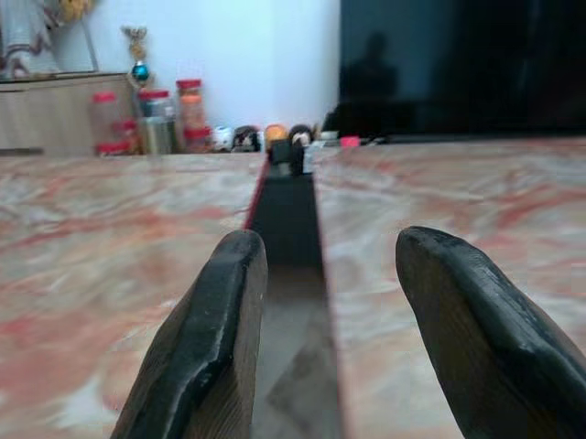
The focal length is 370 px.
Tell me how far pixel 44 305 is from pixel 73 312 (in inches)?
1.36

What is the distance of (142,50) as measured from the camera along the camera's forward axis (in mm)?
1153

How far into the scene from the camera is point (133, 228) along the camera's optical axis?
44.9 centimetres

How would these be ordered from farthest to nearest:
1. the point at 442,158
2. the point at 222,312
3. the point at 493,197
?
the point at 442,158
the point at 493,197
the point at 222,312

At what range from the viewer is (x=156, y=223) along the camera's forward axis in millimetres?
459

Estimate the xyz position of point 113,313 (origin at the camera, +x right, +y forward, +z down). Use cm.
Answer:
(-14.4, 29.4, 7.8)

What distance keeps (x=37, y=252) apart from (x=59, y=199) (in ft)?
0.639

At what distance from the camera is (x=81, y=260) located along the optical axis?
0.380 meters

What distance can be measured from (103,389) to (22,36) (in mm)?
1232

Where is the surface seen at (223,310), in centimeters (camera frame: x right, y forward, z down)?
(-1.2, 6.2, 1.6)

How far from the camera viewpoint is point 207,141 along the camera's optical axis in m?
1.165

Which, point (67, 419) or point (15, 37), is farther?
point (15, 37)

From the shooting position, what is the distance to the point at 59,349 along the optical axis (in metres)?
0.257

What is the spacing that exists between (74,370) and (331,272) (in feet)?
0.675

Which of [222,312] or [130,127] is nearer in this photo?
[222,312]

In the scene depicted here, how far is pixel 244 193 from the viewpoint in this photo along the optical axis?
54.9 cm

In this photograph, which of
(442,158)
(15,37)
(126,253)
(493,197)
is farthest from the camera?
(15,37)

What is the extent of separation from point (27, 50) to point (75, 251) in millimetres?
1005

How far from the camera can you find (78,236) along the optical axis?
43.6 centimetres

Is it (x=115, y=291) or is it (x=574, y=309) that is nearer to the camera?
(x=574, y=309)

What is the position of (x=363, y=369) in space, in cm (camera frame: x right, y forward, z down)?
(4.3, 22.5, 9.4)

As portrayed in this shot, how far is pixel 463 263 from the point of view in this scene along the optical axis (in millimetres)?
72

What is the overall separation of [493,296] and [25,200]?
0.682 metres
